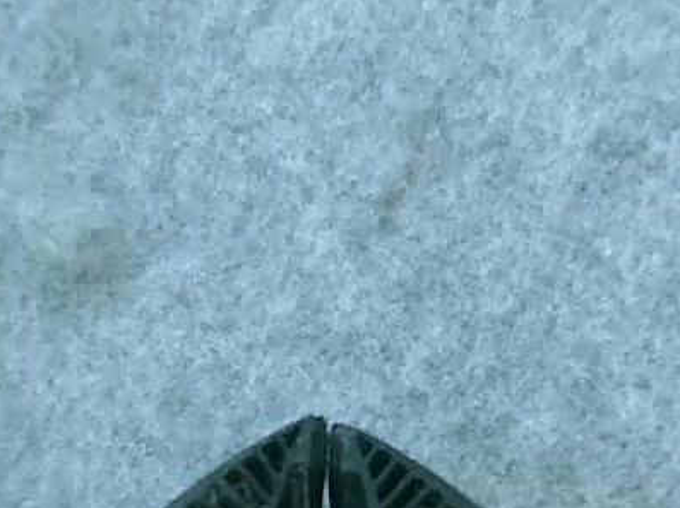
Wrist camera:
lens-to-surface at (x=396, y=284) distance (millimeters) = 141
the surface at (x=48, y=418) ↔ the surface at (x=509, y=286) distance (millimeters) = 88
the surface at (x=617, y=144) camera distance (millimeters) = 141
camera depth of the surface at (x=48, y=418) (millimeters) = 144
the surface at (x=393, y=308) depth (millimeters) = 140
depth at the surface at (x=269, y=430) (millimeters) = 139
